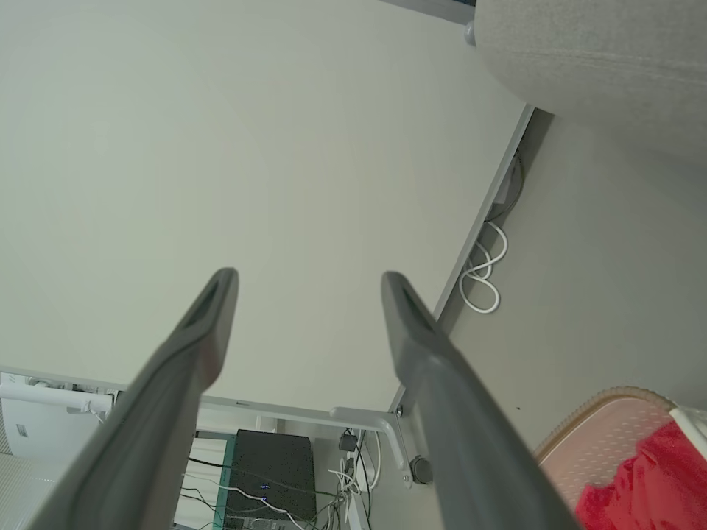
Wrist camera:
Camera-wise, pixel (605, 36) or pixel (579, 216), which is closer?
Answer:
Pixel (605, 36)
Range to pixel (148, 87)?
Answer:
587mm
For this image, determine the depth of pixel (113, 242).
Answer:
706mm
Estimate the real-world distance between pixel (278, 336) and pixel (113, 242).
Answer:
431mm
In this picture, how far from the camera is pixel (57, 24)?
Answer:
517mm
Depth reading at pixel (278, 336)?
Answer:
887mm
